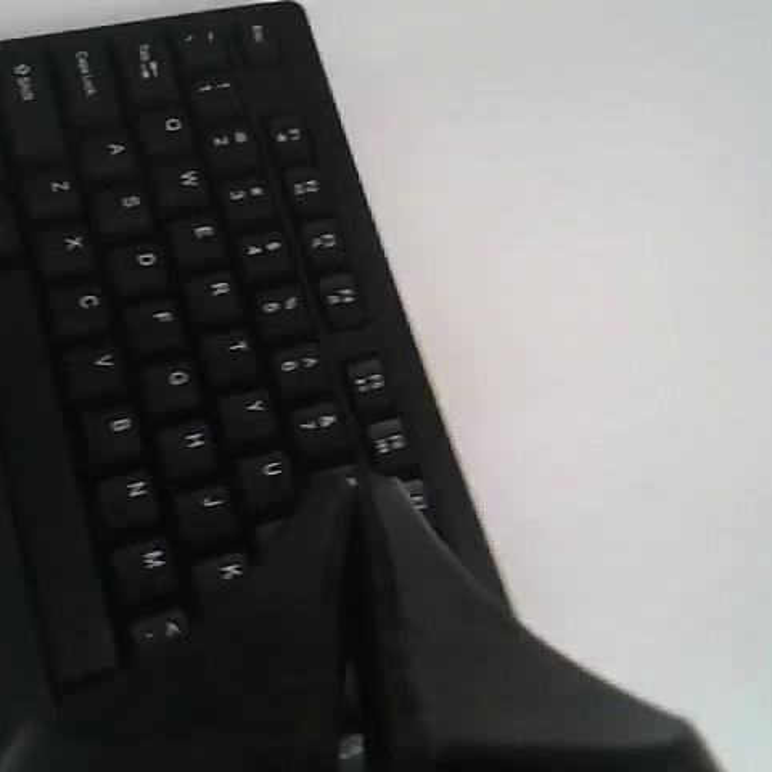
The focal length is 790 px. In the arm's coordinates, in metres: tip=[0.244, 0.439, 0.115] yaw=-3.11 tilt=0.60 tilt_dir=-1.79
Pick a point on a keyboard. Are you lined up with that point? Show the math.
Keyboard: at (139, 322)
Going straight down, the gripper lands at: (269, 553)
Offset right in the image ≈ -0.043 m
Offset up in the image ≈ 0.065 m
Image right, in the arm's axes = (cos(yaw), sin(yaw)) = (cos(-3.11), sin(-3.11)) = (-1.000, -0.032)
Image up, in the arm's axes = (-sin(yaw), cos(yaw)) = (0.032, -1.000)
Move = offset right * image right + offset up * image up = -0.043 * (-1.000, -0.032) + 0.065 * (0.032, -1.000) = (0.045, -0.064) m
New position = tip + move = (0.244, 0.439) + (0.045, -0.064) = (0.289, 0.375) m
Distance to move = sqrt(0.045^2 + (-0.064)^2) = 0.078 m
Lined up (within 0.02 m)? 0.078 >= 0.02, so no
